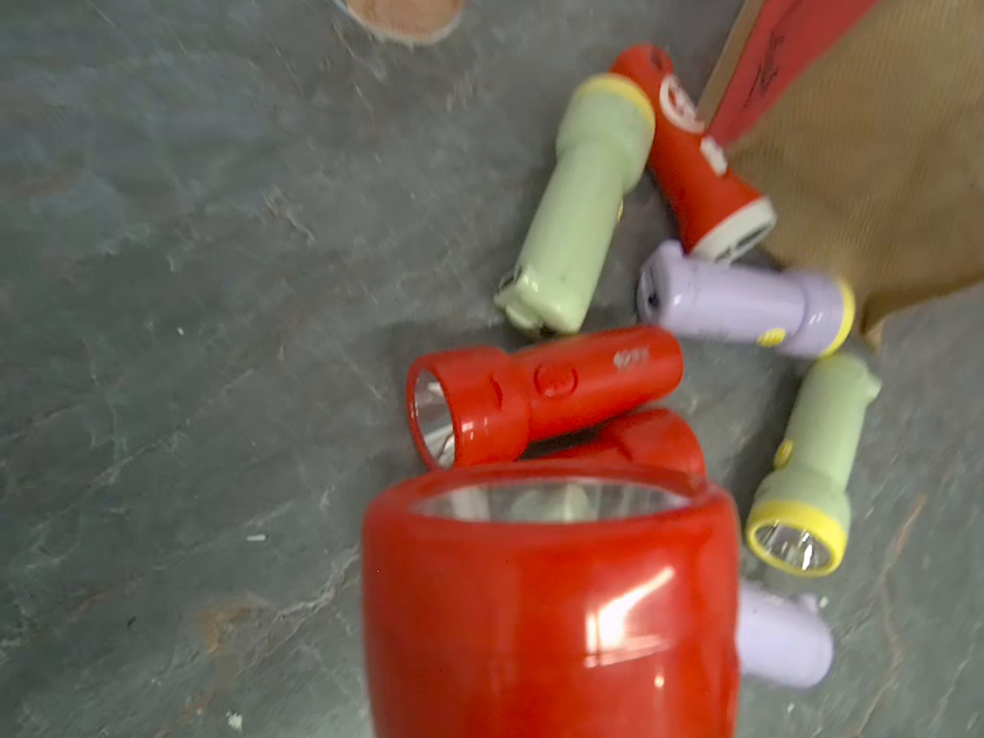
Okay, and how long is the red flashlight at (490, 400)?
Approximately 118 mm.
Which is nearer in depth, the pale green flashlight at (803, 512) or the red flashlight at (490, 400)?
The nearer one is the red flashlight.
please estimate depth for the lilac flashlight at (790, 310)
I'd estimate 309 mm.
